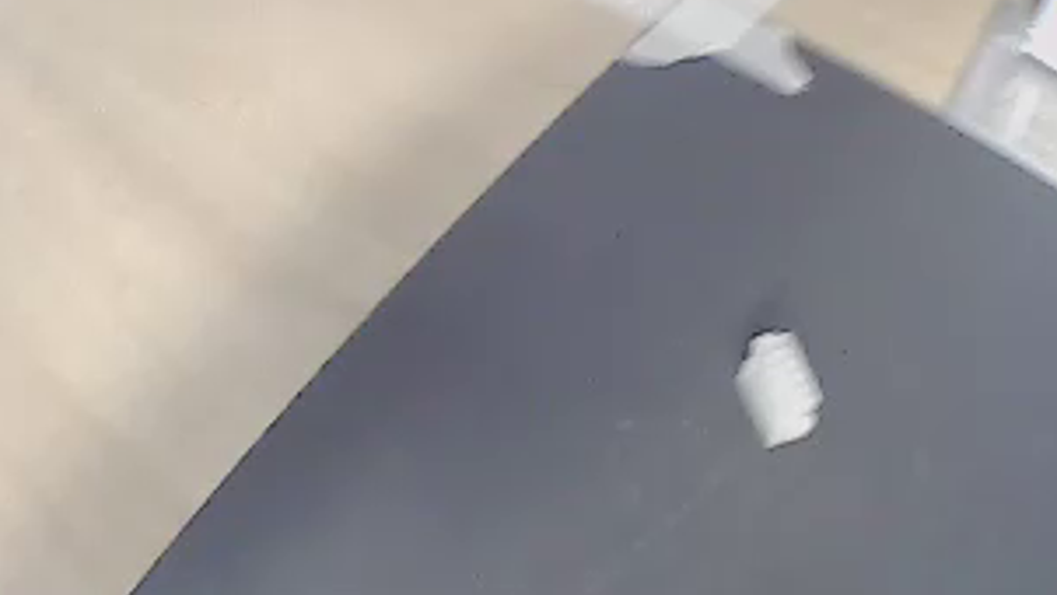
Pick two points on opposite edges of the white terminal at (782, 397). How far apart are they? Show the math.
True size ~ 3.2 cm
Opposite edges: (756, 338), (801, 440)
Size in the image = sqrt((801 - 756)**2 + (440 - 338)**2) = 111 px
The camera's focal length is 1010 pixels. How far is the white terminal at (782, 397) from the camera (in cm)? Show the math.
Distance from the camera = focal length * true size / size in the image = 1010 * 3.2 / 111 = 29.1 cm
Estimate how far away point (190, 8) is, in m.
0.382
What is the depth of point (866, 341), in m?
0.306
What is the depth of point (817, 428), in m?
0.289
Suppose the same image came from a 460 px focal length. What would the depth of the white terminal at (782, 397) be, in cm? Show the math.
Distance from the camera = focal length * true size / size in the image = 460 * 3.2 / 111 = 13.3 cm
